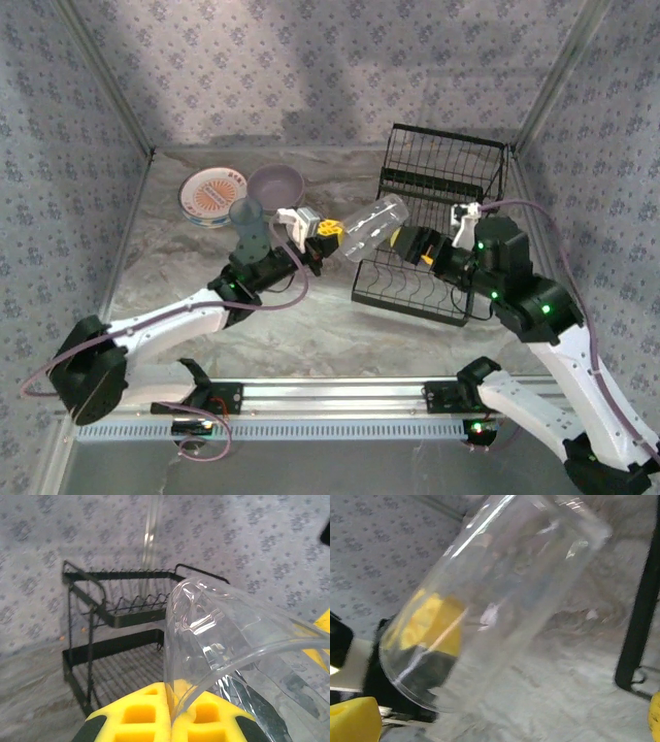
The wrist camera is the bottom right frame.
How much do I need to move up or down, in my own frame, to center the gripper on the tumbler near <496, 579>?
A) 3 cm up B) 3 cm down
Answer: A
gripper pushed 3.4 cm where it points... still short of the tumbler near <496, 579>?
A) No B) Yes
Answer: B
